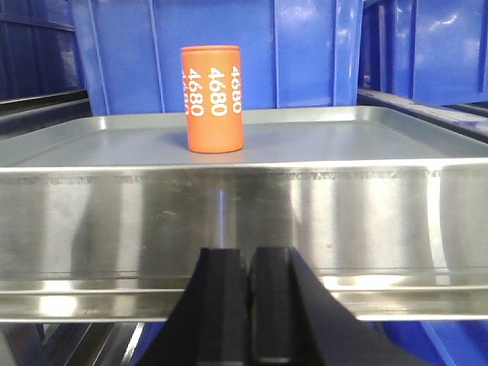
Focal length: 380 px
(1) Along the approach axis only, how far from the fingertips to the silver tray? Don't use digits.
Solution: Seventy-four millimetres
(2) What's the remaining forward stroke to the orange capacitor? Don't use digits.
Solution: One hundred eighty-two millimetres
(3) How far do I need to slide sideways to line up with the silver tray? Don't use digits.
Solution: Right: sixty-nine millimetres
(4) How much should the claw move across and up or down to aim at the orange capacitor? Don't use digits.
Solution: Left: twenty-one millimetres, then up: thirty-five millimetres
